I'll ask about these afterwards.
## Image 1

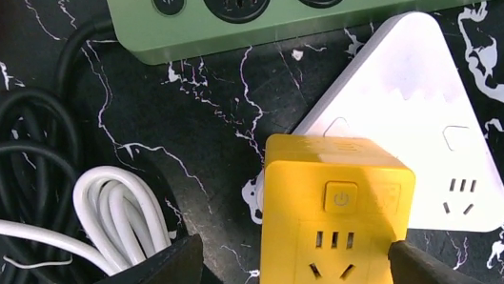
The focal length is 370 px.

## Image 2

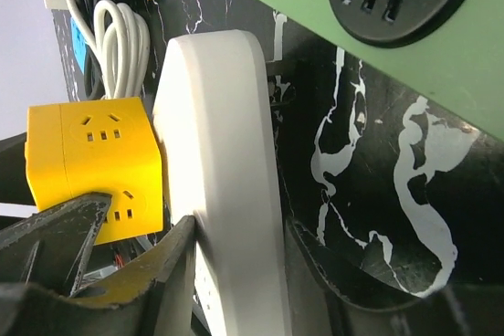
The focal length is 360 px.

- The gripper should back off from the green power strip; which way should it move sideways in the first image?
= right
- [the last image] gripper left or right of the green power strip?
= left
